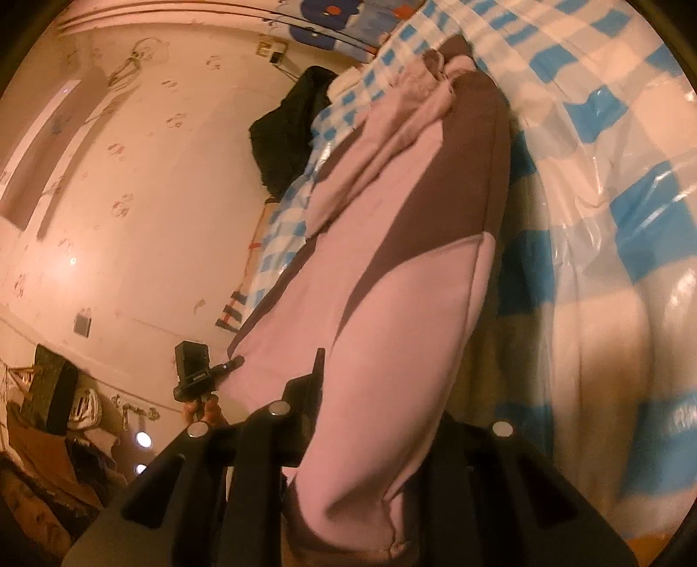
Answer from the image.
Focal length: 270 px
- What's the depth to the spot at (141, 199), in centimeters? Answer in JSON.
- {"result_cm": 85.2}
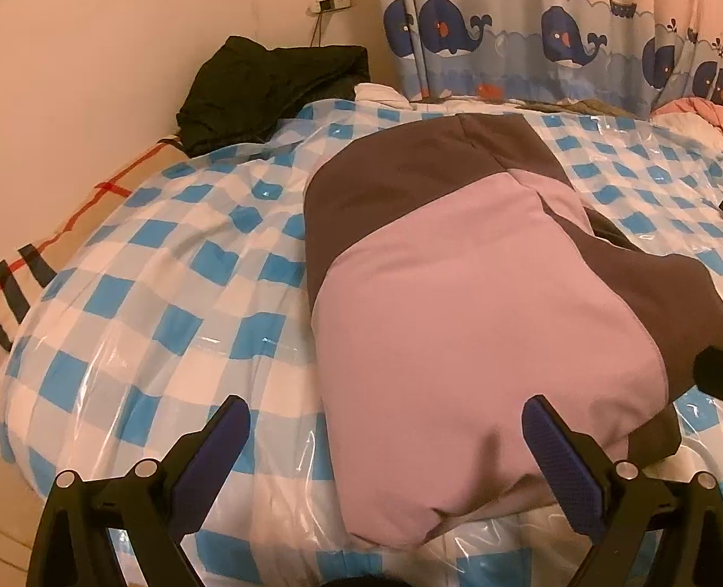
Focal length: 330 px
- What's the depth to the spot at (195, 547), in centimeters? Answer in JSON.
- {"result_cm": 19.0}
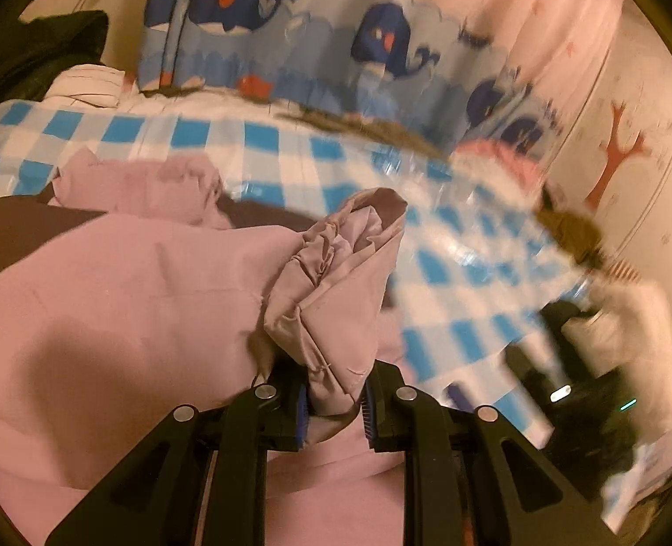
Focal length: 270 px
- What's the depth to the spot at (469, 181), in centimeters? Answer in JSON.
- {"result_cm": 48.8}
